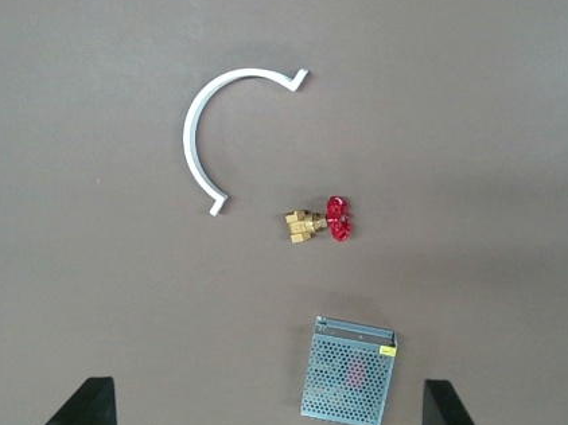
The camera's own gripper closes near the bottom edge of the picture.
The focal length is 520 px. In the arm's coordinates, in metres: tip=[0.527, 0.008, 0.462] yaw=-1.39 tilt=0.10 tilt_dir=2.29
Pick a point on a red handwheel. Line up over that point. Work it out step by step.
Red handwheel: pixel (338, 206)
Spot straight below the gripper: (326, 212)
Offset right in the picture ≈ 0.013 m
Offset up in the picture ≈ 0.006 m
Picture right, in the arm's axes = (cos(yaw), sin(yaw)) = (cos(-1.39), sin(-1.39)) = (0.180, -0.984)
Picture up, in the arm's axes = (-sin(yaw), cos(yaw)) = (0.984, 0.180)
Move = offset right × picture right + offset up × picture up = 0.013 × (0.180, -0.984) + 0.006 × (0.984, 0.180) = (0.008, -0.012) m
New position = tip + move = (0.527, 0.008) + (0.008, -0.012) = (0.535, -0.004) m
Length of the move = √(0.008² + (-0.012)²) = 0.014 m
Already lined up (within 0.02 m)? 0.014 < 0.02, so yes
